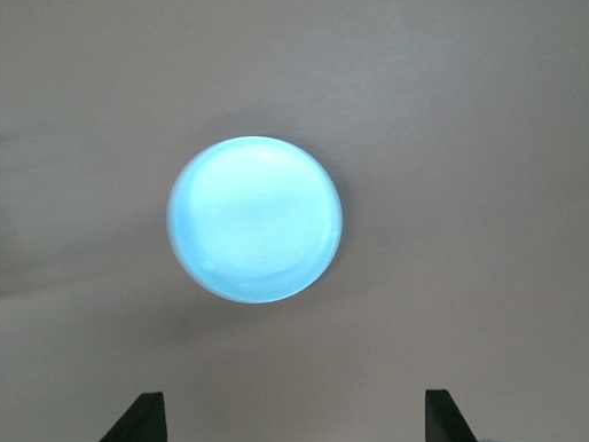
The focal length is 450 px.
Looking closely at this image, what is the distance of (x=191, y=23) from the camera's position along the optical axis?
473mm

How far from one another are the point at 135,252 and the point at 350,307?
0.256 meters

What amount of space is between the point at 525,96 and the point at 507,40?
0.063 m

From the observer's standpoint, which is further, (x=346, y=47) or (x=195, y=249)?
(x=195, y=249)

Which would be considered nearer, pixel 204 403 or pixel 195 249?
pixel 195 249

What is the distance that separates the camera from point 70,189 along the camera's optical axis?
508 mm

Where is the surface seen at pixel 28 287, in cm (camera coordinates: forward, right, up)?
(53.0, -30.8, -7.8)

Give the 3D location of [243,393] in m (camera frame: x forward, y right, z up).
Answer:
(0.547, -0.063, -0.214)

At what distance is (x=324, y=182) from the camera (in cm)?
49.4

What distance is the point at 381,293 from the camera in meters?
0.519

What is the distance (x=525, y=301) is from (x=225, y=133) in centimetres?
40.5

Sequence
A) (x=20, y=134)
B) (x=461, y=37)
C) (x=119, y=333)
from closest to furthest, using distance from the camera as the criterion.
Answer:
1. (x=461, y=37)
2. (x=20, y=134)
3. (x=119, y=333)

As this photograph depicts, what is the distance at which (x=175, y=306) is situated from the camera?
0.529 metres

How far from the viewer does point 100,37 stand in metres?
0.478

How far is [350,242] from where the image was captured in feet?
1.672

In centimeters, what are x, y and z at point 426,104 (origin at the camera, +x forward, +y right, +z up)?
(47.9, 14.5, 12.7)

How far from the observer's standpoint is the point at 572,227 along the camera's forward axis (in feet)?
1.632

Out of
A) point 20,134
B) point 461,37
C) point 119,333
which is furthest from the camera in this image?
point 119,333

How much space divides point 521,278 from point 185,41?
0.464 m

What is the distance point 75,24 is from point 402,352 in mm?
513

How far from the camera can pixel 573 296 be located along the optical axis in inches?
20.16

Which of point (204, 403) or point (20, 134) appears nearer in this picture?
point (20, 134)

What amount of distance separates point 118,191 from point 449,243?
38.0 centimetres
